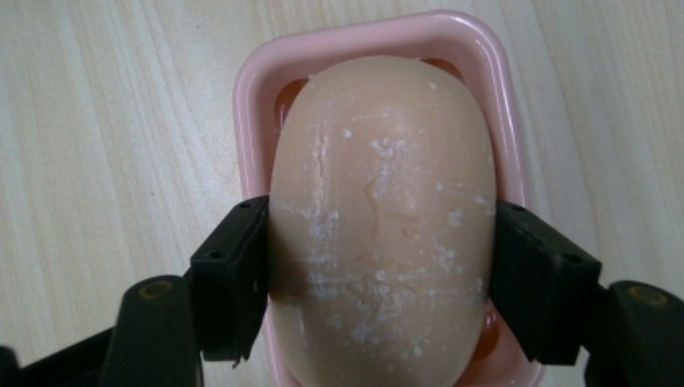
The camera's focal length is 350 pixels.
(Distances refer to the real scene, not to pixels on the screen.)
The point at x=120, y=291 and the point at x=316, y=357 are 0.110 m apart.
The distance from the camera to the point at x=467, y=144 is 0.078 m.
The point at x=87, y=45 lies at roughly 0.148 m from the camera.
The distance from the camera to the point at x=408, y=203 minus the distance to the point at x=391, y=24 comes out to -0.034 m.
